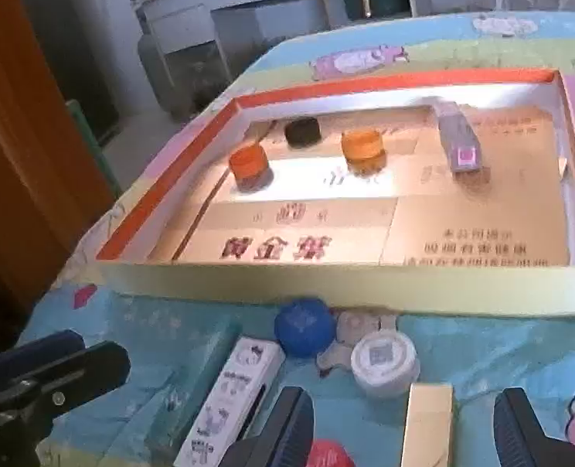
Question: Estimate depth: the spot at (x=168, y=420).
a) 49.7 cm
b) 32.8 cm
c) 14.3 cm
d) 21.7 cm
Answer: d

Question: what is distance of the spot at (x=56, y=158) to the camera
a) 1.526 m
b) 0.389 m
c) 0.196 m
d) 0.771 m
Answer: b

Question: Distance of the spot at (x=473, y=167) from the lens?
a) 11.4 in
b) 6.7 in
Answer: a

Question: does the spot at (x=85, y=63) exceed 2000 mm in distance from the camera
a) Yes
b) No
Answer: a

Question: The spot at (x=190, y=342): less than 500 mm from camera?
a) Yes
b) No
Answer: a

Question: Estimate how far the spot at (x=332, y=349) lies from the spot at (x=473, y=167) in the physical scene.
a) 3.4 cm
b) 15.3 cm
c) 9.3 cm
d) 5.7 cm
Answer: b

